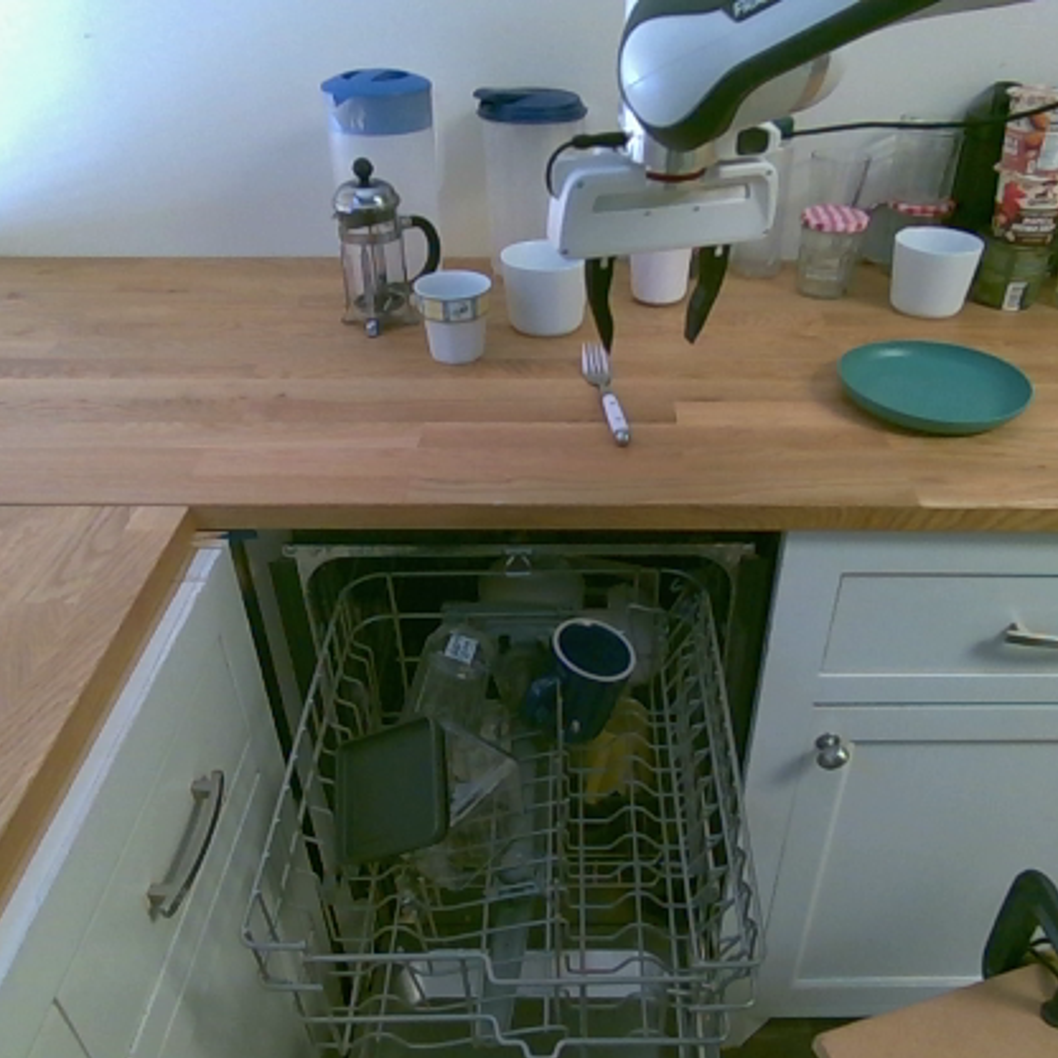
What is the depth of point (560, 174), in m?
0.82
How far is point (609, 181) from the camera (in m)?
0.82
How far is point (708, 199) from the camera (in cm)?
85.7
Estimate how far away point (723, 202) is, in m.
0.86
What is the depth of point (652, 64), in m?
0.65
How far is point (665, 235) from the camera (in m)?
0.87
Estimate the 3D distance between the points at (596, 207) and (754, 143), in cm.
13.6
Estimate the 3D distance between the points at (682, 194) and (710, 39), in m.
0.23
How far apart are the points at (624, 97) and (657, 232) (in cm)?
18.6
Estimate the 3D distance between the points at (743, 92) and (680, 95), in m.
0.04
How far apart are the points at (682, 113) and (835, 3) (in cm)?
11.7
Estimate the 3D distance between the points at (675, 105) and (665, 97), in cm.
0.8
